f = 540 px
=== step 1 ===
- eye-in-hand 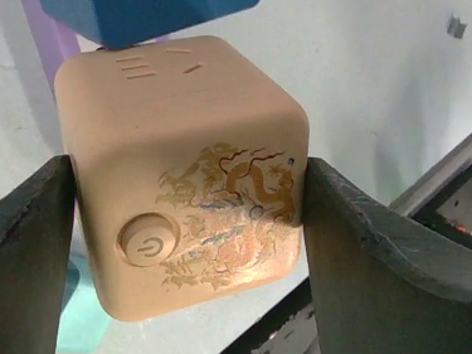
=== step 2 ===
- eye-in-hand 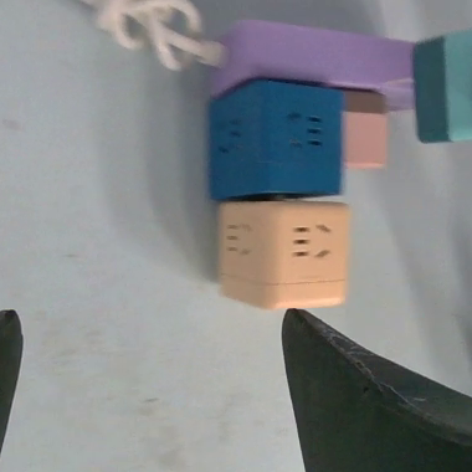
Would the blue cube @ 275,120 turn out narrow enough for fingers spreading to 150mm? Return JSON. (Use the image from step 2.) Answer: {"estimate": true}
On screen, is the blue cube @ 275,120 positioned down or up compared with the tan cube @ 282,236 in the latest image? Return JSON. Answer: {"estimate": "up"}
